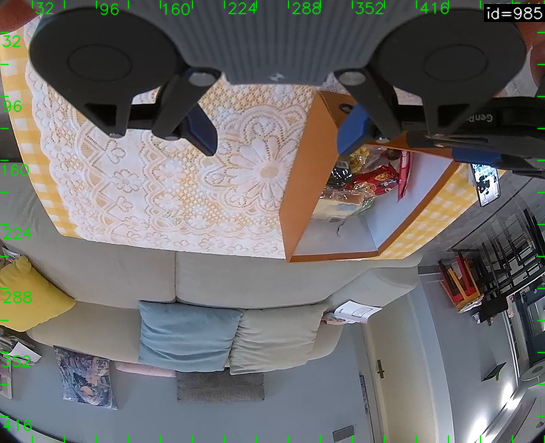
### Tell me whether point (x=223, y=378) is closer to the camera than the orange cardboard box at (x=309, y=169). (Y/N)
N

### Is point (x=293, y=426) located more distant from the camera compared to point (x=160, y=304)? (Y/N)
Y

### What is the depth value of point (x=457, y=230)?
1.782 m

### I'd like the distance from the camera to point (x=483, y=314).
2.011 m

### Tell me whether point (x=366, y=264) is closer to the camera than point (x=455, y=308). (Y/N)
Y

